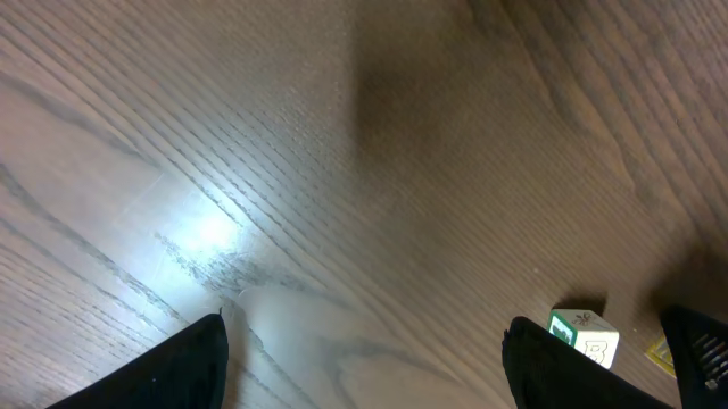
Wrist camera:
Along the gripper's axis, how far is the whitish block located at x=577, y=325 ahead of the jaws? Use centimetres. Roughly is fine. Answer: 11 cm.
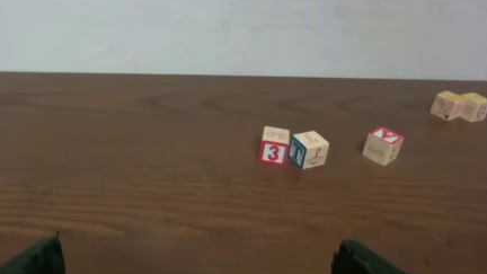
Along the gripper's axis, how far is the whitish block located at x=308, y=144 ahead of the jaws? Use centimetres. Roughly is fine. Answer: 27 cm.
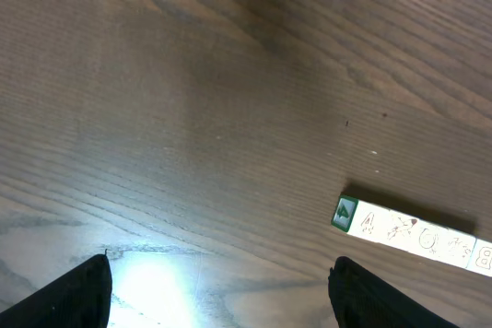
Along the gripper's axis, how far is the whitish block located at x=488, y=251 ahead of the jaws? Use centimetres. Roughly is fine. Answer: 14 cm.
